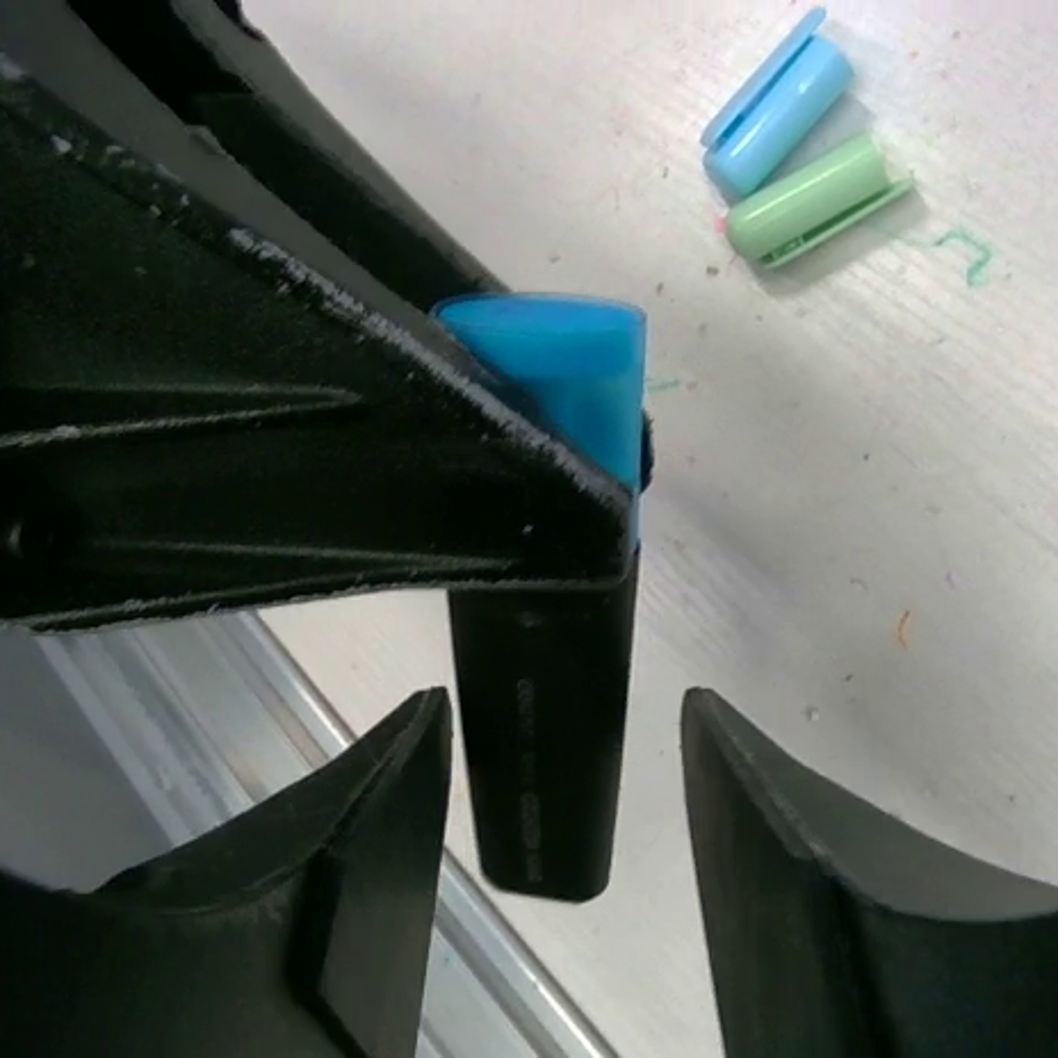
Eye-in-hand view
1. What's the actual width across the blue cap @ (799,80)?
A. 2.0 cm
B. 3.2 cm
C. 5.0 cm
A. 2.0 cm
2. Checking: how far is the blue cap @ (799,80) from my camera right now?
A. 4.9 cm
B. 45.0 cm
C. 21.5 cm
D. 10.3 cm
C. 21.5 cm
